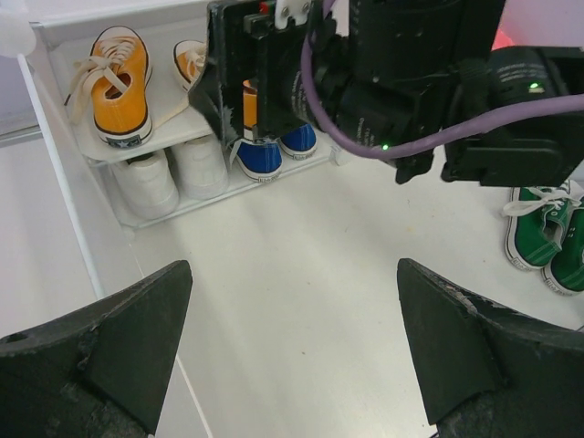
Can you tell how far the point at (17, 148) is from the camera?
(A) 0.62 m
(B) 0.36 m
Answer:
(A)
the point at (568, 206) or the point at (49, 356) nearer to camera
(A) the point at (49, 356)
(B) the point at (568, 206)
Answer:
(A)
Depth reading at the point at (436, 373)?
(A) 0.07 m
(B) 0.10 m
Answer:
(B)
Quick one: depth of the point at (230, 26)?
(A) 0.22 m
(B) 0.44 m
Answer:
(A)
